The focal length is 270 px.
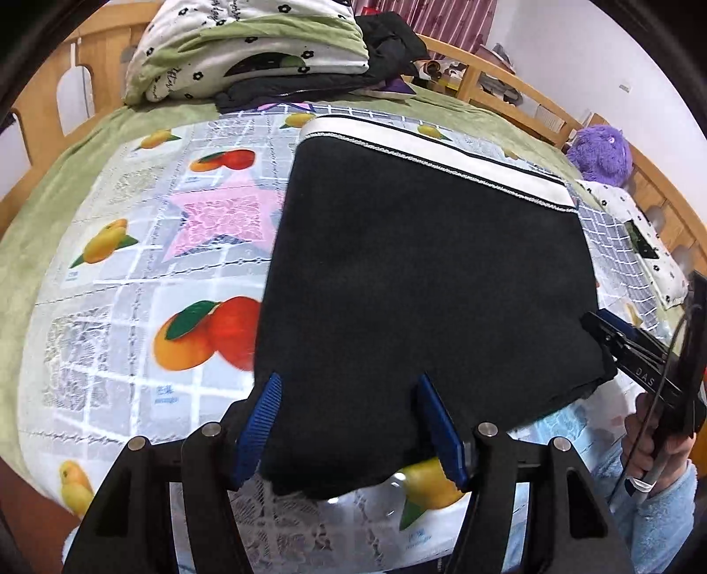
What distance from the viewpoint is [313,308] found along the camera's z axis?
0.498 feet

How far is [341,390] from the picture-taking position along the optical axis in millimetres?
133

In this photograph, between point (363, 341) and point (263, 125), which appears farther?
point (263, 125)

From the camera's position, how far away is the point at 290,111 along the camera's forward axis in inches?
15.73

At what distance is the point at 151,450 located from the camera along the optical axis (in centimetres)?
6.0

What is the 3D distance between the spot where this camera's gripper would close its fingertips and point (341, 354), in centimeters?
1.5

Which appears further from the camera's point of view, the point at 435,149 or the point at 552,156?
the point at 552,156

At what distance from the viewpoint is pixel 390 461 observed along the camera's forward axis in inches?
4.79

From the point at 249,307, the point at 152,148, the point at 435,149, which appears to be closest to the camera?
the point at 249,307

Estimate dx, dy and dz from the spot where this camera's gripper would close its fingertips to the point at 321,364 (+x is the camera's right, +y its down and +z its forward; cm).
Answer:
(-1.4, -0.5, 0.8)

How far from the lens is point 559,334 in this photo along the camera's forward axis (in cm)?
16.3

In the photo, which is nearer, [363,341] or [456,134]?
[363,341]

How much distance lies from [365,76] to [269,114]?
29.0 cm

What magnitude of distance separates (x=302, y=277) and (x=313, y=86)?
0.541 m

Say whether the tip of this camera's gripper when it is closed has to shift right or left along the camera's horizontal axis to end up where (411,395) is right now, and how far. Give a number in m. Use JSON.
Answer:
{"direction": "right", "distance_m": 0.033}

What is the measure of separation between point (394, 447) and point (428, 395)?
0.042 m

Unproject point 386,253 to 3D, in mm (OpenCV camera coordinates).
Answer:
(24, -35, 174)

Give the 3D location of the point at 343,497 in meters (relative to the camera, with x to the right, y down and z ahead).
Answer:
(-0.003, 0.101, 0.119)

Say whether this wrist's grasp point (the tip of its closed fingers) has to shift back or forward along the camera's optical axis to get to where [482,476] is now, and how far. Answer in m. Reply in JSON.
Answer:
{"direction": "back", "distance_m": 0.075}

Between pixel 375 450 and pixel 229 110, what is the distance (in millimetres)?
574

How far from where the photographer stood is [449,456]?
0.232ft

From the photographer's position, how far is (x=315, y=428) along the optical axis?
122mm

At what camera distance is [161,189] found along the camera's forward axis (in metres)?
0.229

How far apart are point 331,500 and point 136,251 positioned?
9.41 inches

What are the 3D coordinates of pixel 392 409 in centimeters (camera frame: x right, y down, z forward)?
(2.2, 5.3, 13.2)

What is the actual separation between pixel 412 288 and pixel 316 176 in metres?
0.108

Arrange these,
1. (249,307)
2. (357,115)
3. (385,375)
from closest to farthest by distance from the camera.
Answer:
(385,375) < (249,307) < (357,115)
